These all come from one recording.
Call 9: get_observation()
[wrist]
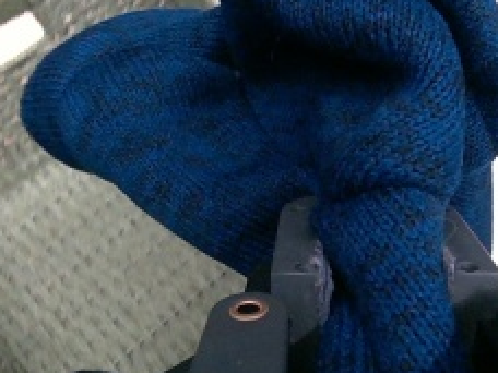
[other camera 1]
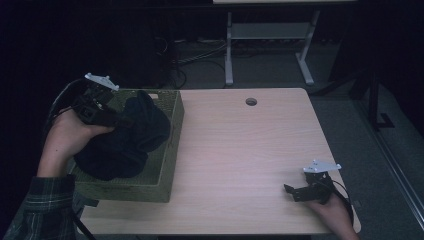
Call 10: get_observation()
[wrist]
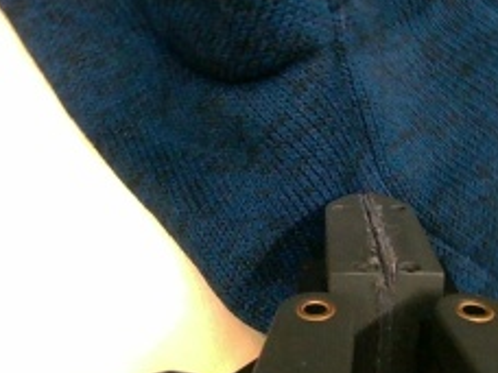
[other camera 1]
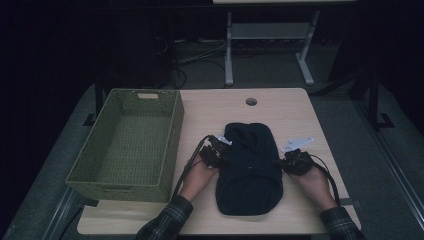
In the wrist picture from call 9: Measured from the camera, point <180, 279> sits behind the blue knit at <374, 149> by 27.2 centimetres.
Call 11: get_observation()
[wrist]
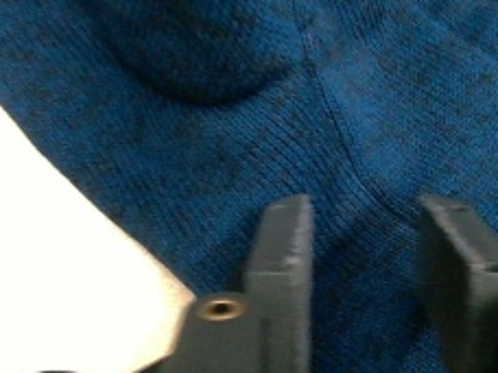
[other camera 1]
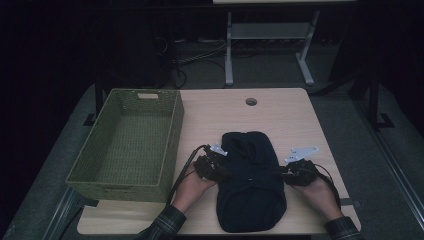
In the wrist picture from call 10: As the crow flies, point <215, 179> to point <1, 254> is 6.0 centimetres.
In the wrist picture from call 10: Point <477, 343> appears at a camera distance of 6.1 centimetres.
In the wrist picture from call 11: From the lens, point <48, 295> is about 11.5 centimetres away.
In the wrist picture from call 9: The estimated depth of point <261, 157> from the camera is 12.2 centimetres.
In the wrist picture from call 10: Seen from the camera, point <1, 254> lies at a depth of 13.1 centimetres.
